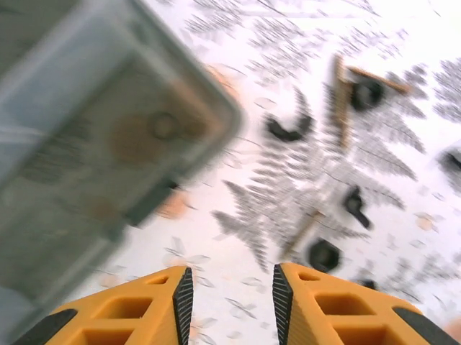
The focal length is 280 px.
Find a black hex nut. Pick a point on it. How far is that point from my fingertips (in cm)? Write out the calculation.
Where the fingertips would meet: at (233, 278), depth ≈ 9.3 cm
Black hex nut: at (322, 255), depth ≈ 17.0 cm
Ahead = object depth - fingertip depth = 17.0 - 9.3 = 7.7 cm
Right of the fingertips ≈ 5.5 cm
Down from the fingertips ≈ 1.5 cm
Total distance = √(ahead² + right² + down²) = √(7.7² + 5.5² + 1.5²) = 9.6 cm
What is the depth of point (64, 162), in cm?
15.1
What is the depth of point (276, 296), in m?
0.090
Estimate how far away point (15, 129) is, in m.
0.142
